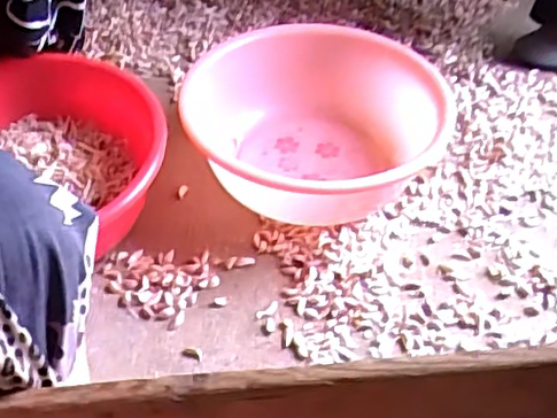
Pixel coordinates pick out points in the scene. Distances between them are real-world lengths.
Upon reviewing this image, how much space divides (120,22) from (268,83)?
1.209 feet

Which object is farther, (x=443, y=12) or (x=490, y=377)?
(x=443, y=12)

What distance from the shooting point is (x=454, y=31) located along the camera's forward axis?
1.250 m

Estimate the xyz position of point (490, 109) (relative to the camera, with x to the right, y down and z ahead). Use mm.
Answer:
(334, -156, 1118)

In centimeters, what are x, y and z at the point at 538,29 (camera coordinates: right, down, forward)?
(44.6, -30.9, 122.5)

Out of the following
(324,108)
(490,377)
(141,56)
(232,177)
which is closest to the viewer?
(490,377)

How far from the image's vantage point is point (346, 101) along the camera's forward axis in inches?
42.88

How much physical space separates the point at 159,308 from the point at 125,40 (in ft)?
1.930

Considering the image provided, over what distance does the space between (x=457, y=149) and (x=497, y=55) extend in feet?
0.882

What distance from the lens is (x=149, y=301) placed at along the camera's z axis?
858 millimetres

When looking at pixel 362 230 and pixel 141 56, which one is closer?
pixel 362 230

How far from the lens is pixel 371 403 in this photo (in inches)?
13.37

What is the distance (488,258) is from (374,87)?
12.86 inches

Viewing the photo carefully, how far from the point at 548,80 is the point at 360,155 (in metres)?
0.362

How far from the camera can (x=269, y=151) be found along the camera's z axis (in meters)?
1.063

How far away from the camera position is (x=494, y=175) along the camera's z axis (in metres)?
1.021

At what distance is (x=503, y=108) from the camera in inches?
44.25

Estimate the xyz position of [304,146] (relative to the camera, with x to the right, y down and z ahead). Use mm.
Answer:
(39, -94, 1060)

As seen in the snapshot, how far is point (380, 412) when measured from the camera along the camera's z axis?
34.6 centimetres

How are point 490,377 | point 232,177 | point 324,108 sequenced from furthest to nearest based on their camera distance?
point 324,108
point 232,177
point 490,377

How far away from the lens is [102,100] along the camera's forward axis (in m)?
1.031

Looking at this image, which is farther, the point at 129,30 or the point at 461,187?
the point at 129,30

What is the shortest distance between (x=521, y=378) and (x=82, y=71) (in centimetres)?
83.4
